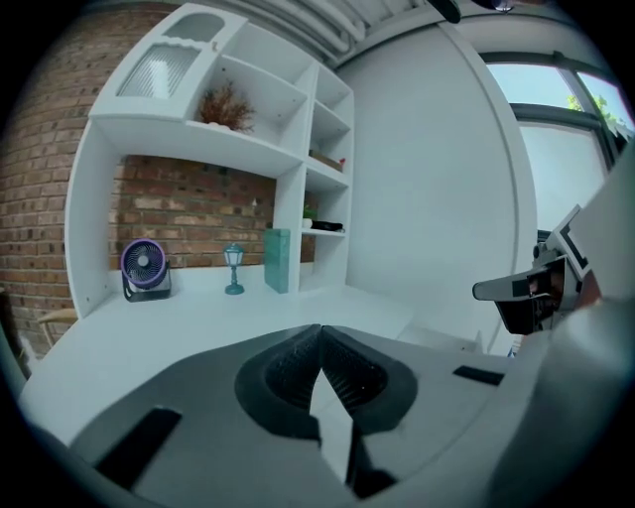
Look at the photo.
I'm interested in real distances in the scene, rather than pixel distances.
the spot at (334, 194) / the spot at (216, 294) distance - 27.5 inches.
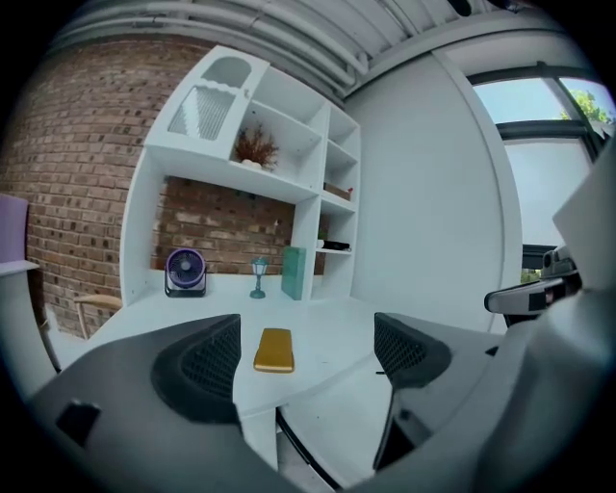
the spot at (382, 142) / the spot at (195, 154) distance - 46.2 inches.
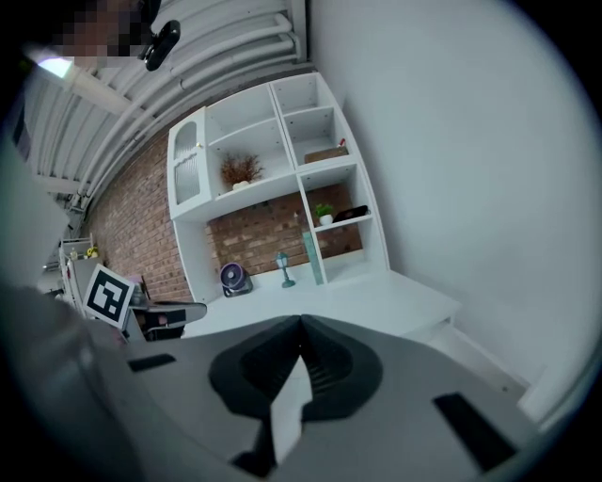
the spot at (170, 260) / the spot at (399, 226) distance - 66.2 inches.
